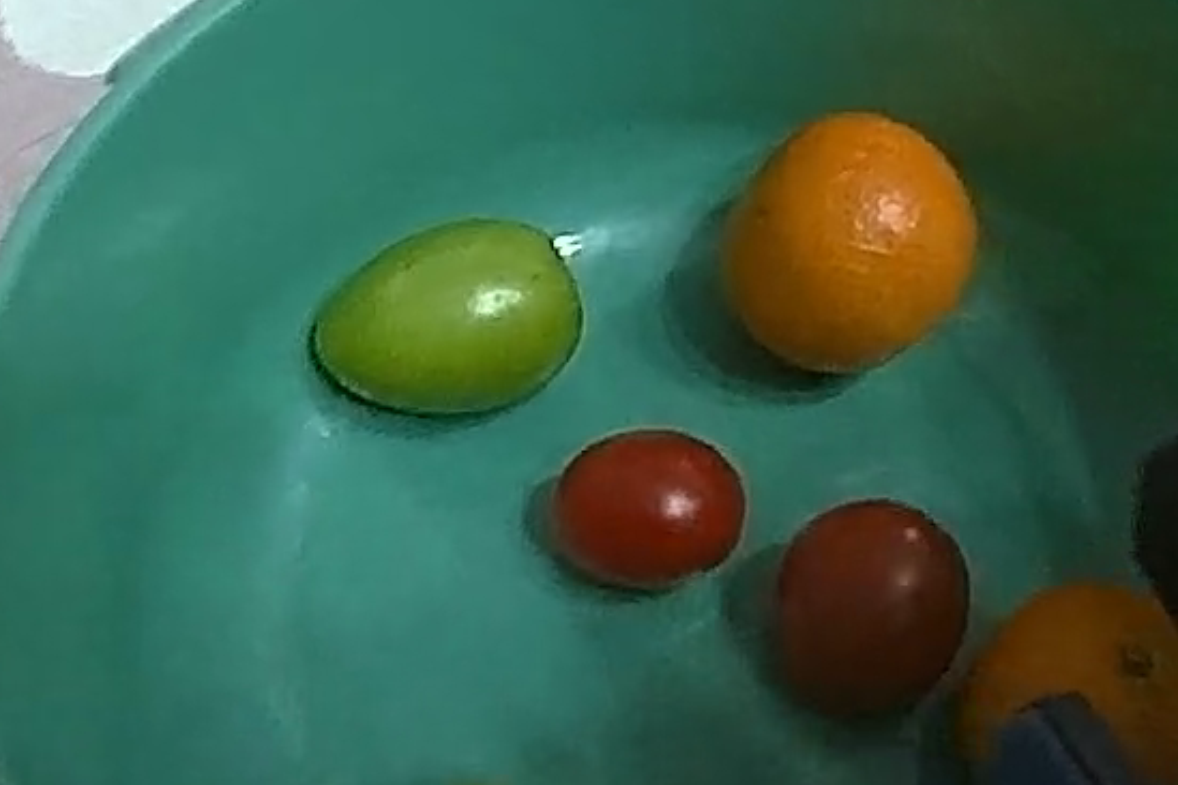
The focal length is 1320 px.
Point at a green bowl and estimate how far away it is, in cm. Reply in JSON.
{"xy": [138, 314], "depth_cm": 19.0}
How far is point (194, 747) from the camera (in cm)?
18.3
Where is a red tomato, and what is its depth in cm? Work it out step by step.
Pixel: (646, 507)
Endpoints: (541, 511), (747, 511)
Span in the image = 747 - 541 = 206 px
Physical span ≈ 3.3 cm
Distance from the camera = focal length × physical span / span in the image = 1320 × 3.3 / 206 = 21.1 cm
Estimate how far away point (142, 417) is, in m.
0.192
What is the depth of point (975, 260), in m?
0.231
